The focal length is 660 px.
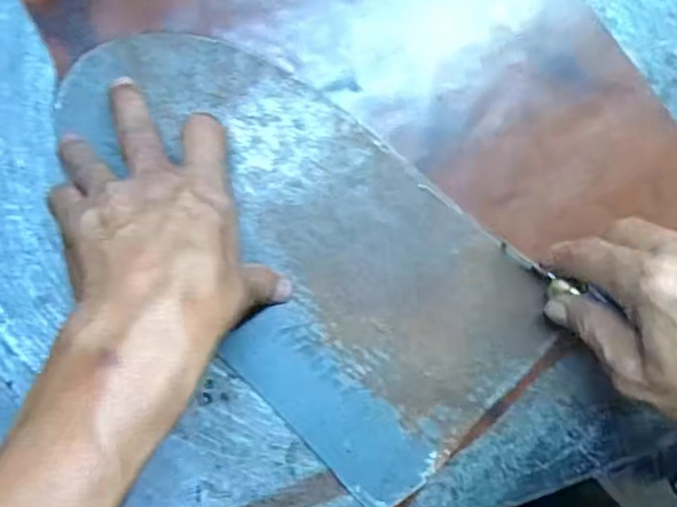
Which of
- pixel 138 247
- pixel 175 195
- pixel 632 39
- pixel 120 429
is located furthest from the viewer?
pixel 632 39

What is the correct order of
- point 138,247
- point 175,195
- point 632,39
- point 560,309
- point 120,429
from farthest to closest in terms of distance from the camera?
point 632,39
point 560,309
point 175,195
point 138,247
point 120,429

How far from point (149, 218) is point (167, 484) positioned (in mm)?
177

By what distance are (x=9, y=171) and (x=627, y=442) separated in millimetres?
381

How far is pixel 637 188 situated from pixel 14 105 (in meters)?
0.349

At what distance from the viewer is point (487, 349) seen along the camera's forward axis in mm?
378

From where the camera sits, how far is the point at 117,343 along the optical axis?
233 millimetres

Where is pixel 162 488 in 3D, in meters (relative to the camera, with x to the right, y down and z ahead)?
(-0.101, 0.134, 0.369)

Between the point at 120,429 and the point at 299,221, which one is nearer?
the point at 120,429

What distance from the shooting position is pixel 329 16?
0.368 metres

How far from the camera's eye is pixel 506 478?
0.380m

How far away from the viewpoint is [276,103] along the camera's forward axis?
369 millimetres

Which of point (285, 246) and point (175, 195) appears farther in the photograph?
point (285, 246)

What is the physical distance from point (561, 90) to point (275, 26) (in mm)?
164

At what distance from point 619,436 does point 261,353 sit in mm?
213

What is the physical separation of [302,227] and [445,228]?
0.080 meters

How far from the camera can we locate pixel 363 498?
37.5 centimetres

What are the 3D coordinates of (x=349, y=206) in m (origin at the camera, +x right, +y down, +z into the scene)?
(0.006, -0.026, 0.373)

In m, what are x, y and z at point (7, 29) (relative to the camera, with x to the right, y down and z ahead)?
(-0.181, -0.122, 0.360)

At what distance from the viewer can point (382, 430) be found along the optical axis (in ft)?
1.231

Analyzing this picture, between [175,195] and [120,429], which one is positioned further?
[175,195]

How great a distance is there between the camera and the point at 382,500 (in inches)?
14.79

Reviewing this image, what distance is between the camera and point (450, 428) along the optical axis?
0.376 m
